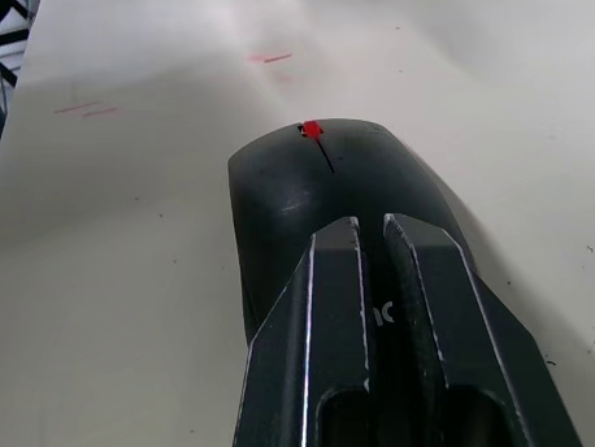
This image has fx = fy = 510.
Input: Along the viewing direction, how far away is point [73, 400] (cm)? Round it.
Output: About 13 cm from the camera.
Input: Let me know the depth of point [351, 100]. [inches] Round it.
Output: Looks like 9 in.
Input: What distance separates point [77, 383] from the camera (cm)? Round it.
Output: Roughly 14 cm.
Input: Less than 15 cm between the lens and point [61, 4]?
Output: no
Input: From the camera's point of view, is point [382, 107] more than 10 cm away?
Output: yes
